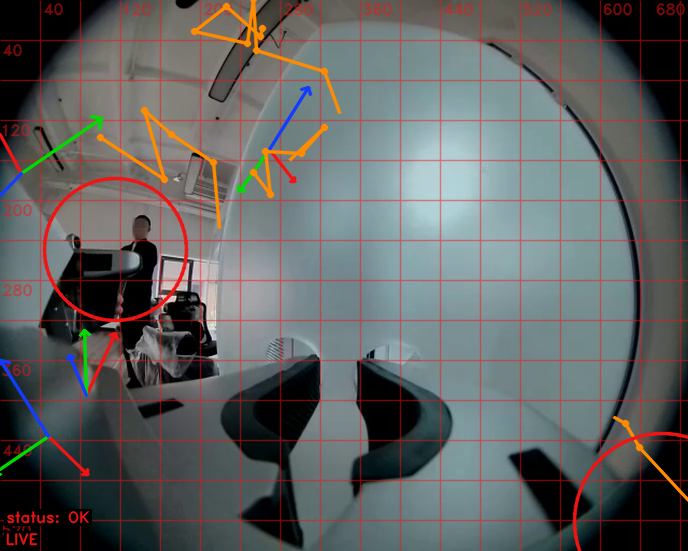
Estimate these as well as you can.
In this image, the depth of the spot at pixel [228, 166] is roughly 2.58 m.
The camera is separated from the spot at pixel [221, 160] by 2.40 m.
